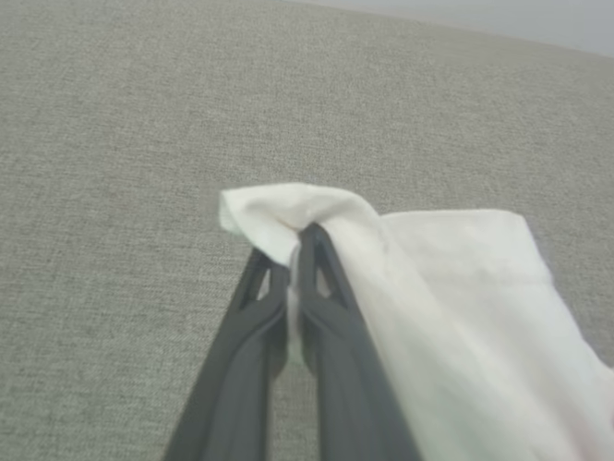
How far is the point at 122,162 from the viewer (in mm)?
225

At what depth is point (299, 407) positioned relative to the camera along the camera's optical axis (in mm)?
162

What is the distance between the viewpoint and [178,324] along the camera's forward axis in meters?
0.180

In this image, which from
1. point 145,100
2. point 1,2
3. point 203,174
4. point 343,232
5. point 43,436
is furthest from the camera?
point 1,2

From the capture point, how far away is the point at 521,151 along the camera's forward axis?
0.905ft

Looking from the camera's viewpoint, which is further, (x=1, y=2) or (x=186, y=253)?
(x=1, y=2)

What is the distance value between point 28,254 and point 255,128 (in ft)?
0.417

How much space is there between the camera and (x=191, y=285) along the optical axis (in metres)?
0.190

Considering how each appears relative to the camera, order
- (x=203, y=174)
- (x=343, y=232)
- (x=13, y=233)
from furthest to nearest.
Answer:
(x=203, y=174) > (x=13, y=233) > (x=343, y=232)

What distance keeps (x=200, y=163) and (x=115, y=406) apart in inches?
4.69

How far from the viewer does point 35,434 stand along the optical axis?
0.152m

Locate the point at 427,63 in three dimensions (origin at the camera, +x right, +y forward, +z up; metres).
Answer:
(0.091, 0.336, 0.128)

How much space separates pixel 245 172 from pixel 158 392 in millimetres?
112

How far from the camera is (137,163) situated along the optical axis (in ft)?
0.743

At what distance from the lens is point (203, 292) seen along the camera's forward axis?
0.621 feet

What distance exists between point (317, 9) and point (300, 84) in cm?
13.6

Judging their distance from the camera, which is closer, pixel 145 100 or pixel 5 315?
pixel 5 315

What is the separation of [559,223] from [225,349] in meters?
0.226

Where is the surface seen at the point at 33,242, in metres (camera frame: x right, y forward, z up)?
(-0.115, 0.192, -0.005)

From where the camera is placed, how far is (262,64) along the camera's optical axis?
301 mm

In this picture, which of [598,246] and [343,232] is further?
[598,246]

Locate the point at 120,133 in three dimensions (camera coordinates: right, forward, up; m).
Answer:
(-0.099, 0.238, 0.052)

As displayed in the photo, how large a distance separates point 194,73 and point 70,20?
0.110 meters
